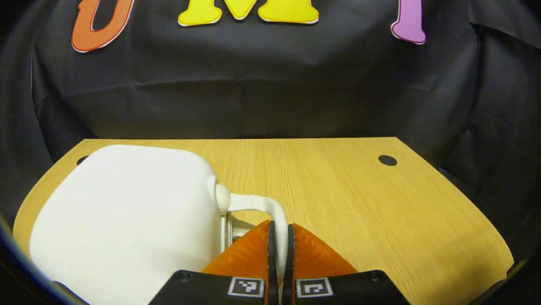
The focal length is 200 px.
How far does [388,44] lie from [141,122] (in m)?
0.77

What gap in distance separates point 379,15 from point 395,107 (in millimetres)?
337

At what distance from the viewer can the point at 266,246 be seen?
0.11 m

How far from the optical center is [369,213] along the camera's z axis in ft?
1.03

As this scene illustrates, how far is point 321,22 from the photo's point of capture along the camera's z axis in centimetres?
39.0

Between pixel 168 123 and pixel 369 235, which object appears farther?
pixel 168 123

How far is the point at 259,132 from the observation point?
0.56 metres

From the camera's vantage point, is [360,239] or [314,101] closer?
[360,239]

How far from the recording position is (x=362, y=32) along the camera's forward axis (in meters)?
0.40

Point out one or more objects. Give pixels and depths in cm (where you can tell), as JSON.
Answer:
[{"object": "small white hard-shell suitcase", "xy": [124, 220]}, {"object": "wooden table", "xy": [362, 202], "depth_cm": 34.1}]

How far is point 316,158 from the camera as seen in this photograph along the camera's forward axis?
482 mm

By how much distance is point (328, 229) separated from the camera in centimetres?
28.9

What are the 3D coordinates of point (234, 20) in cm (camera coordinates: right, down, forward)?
(-9.4, -35.4, 37.4)

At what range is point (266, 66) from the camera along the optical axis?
0.45 metres

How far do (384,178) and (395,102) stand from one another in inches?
12.26

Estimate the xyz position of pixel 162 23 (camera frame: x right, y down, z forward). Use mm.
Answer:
(-287, -364, 352)

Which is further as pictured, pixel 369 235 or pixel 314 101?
pixel 314 101

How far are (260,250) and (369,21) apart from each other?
0.61 metres
